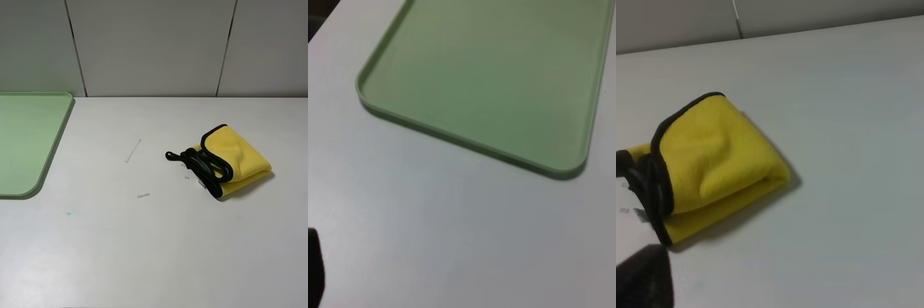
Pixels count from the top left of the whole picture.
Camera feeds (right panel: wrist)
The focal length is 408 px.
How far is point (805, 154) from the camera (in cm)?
47.8
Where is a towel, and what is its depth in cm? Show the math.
Location: (712, 167)
Edges: (642, 205), (758, 130)
Size in pixels = sqrt((758 - 642)^2 + (205 - 130)^2) = 138 px
Physical size: about 14.6 cm
Depth = focal length * physical size / size in pixels = 408 * 14.6 / 138 = 43.2 cm
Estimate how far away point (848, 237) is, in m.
0.403
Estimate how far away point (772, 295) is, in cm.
37.4
